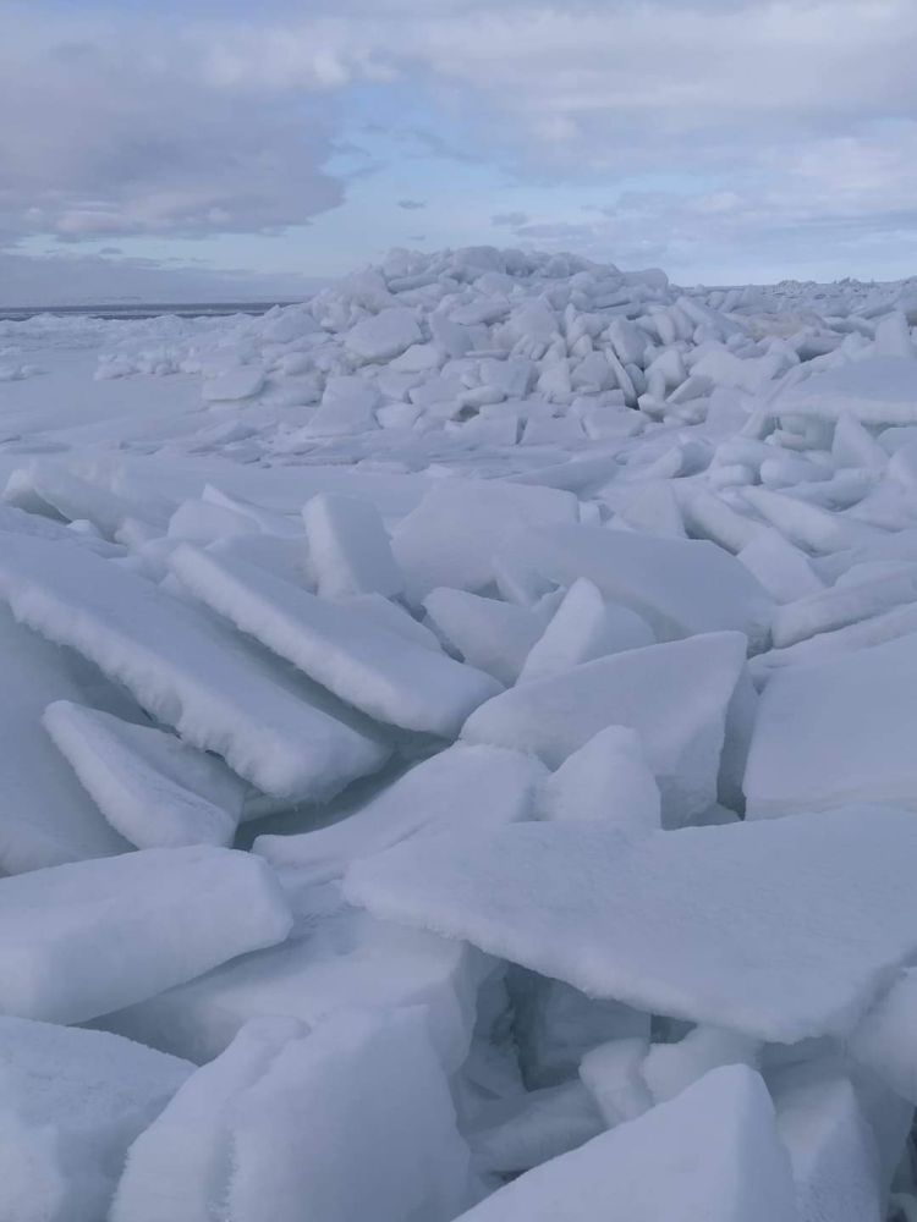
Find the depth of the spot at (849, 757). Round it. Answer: Approximately 5.0m.
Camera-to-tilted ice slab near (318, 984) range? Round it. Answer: Roughly 4.1m from the viewpoint.
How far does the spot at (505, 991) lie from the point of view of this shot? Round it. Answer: It's about 4.4m away.
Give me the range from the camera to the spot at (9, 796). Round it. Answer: The depth is 4.8m.
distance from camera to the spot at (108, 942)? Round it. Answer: The spot at (108, 942) sits about 4.1m away.
